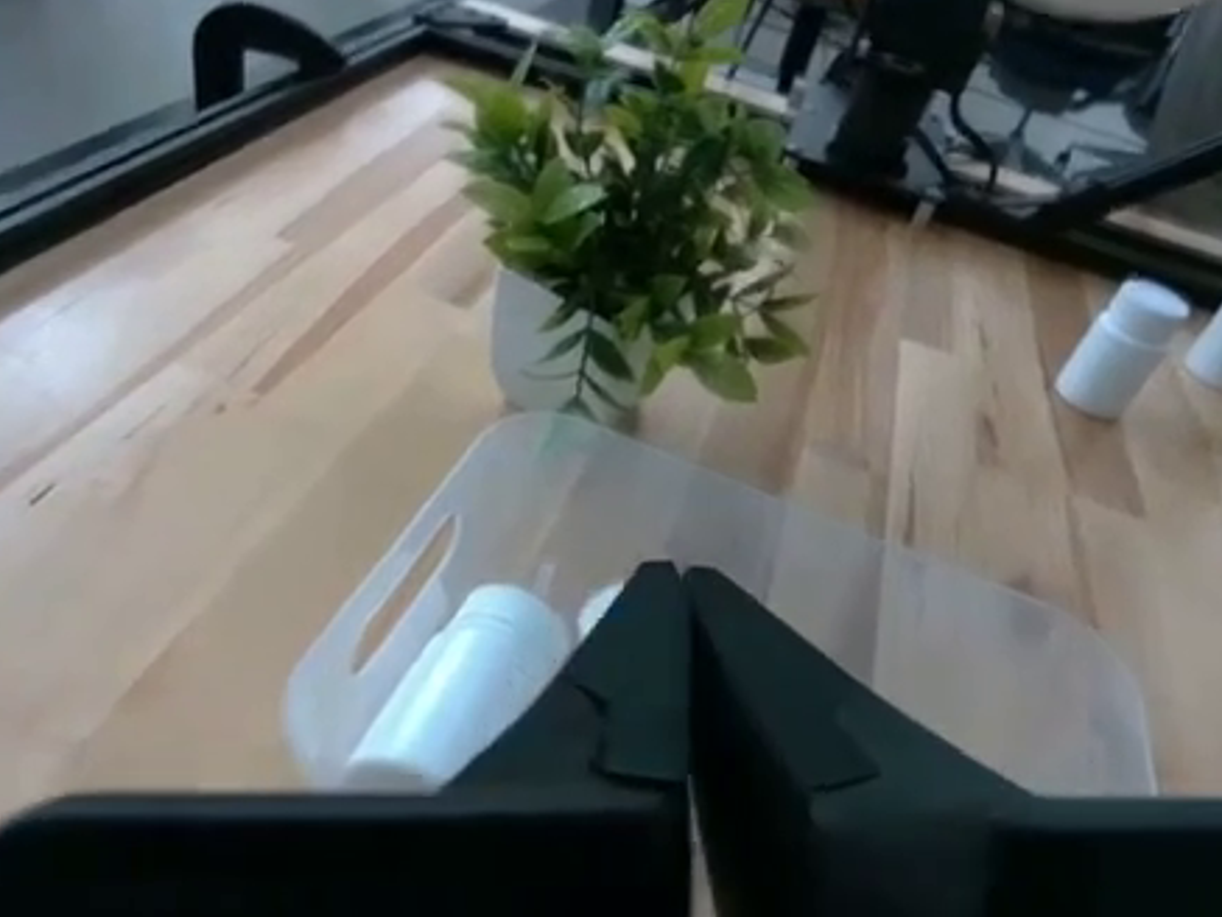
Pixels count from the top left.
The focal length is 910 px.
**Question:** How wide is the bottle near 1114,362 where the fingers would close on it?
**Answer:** ~39 mm

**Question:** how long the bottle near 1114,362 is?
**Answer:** ~75 mm

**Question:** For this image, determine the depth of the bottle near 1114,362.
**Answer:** ~493 mm

